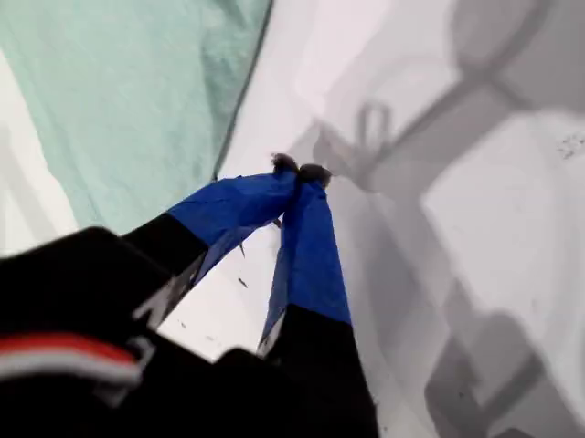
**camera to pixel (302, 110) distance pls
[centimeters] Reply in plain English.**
Pixel (302, 110) lies at roughly 19 centimeters from the camera.

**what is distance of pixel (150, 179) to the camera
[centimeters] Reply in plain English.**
Pixel (150, 179) is at a depth of 28 centimeters.

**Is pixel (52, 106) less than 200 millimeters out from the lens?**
nope

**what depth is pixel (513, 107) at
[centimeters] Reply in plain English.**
In this image, the depth of pixel (513, 107) is roughly 14 centimeters.

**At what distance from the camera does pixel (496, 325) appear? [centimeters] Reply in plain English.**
The camera is separated from pixel (496, 325) by 16 centimeters.

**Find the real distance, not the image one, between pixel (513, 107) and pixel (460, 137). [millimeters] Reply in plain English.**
Taking depth into account, pixel (513, 107) and pixel (460, 137) are 18 millimeters apart.

